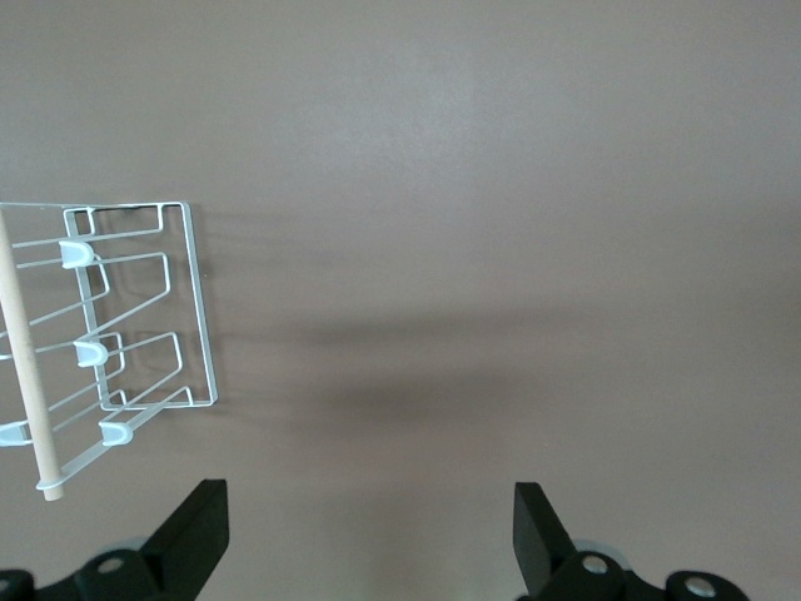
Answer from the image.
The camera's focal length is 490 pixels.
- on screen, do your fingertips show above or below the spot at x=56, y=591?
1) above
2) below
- 1
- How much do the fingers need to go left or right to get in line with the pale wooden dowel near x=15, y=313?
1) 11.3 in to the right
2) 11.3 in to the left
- 2
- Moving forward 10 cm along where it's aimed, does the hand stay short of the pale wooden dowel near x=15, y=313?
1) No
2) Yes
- 2
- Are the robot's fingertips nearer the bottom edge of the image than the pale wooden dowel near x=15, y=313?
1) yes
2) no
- 1
